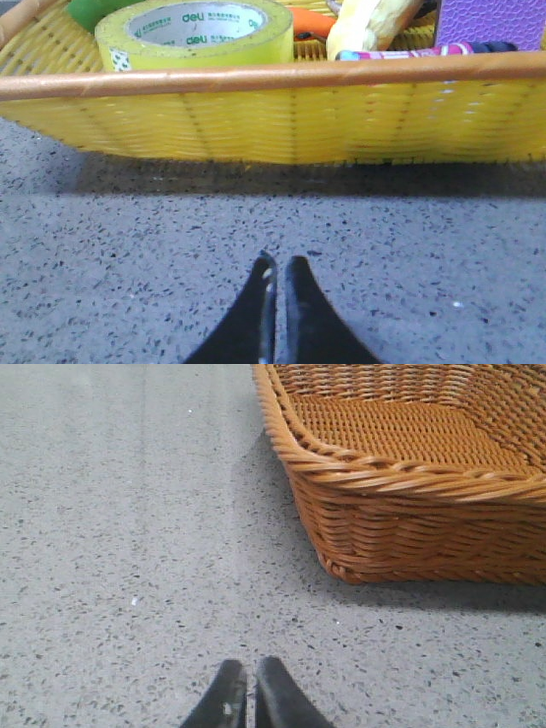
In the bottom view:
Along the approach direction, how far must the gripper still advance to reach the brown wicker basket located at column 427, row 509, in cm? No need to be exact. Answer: 8 cm
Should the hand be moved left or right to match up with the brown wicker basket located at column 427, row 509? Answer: right
